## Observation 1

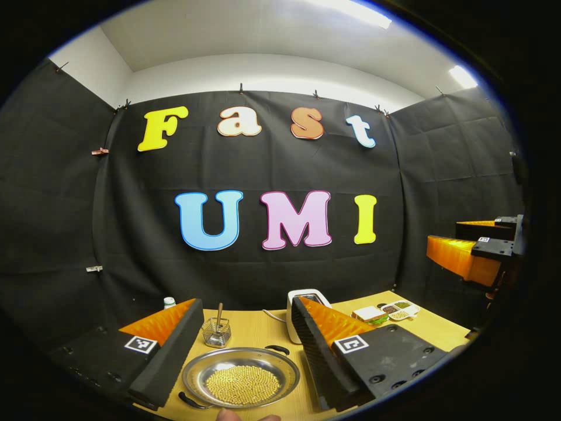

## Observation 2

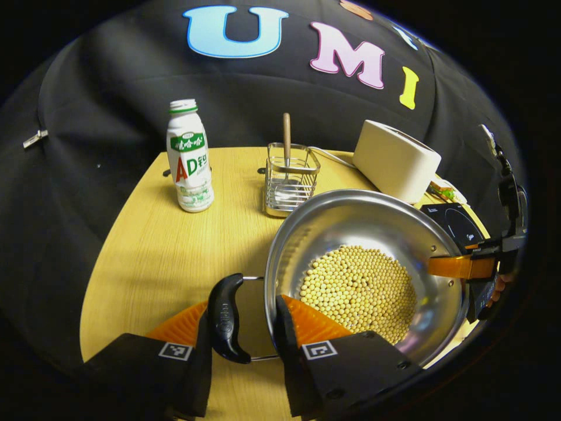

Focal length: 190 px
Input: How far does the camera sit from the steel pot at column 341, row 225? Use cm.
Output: 24.4
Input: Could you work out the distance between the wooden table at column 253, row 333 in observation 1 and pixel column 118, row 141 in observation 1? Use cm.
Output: 134.4
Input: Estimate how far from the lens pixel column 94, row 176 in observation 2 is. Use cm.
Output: 38.3
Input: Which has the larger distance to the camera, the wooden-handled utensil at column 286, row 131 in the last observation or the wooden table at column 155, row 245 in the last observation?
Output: wooden-handled utensil
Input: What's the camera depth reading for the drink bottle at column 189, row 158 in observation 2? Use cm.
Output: 22.3
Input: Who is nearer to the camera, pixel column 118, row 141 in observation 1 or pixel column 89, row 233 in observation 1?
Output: pixel column 89, row 233 in observation 1
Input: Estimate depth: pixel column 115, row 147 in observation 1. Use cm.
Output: 73.2
